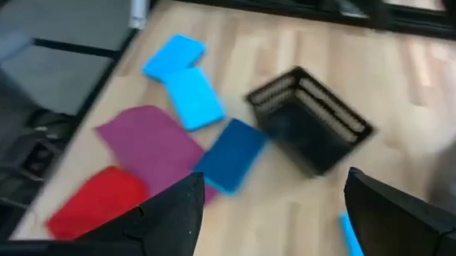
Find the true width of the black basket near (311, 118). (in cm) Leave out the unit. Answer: 10.9
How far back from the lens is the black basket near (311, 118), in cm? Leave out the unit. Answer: 42.0
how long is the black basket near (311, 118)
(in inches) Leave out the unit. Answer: 6.1
